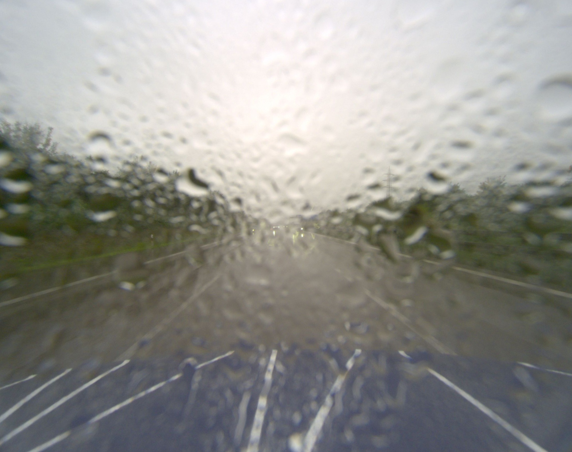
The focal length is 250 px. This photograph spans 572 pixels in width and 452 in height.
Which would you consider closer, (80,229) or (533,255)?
(533,255)

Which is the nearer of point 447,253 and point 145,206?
point 447,253

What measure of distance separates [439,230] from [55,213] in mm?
22986

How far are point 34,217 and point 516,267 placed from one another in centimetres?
2242

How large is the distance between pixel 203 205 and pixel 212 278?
153 ft

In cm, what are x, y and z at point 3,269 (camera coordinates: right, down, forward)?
(-1223, 186, 1010)

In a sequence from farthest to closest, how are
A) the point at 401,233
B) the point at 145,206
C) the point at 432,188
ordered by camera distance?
the point at 432,188 > the point at 145,206 > the point at 401,233

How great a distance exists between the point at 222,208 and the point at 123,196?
45995 millimetres

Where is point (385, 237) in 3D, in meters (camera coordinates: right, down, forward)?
(6.15, 0.74, 15.77)

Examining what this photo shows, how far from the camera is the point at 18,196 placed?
1515 centimetres

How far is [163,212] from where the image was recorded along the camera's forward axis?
36.1 meters

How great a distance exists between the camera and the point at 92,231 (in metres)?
18.3

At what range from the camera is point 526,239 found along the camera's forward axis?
7.30 meters

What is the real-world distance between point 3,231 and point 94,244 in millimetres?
4711

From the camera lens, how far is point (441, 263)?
9811 mm

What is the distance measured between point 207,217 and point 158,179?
21.7 m

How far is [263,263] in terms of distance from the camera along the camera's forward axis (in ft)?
33.2

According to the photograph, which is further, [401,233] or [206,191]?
[206,191]

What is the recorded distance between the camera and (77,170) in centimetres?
1984

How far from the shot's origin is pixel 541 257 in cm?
672

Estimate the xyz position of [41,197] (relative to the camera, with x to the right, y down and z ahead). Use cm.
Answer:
(-1620, -188, 1559)

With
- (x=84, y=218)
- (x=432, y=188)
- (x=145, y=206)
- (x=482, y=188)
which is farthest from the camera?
(x=432, y=188)

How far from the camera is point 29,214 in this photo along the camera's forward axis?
47.6 feet
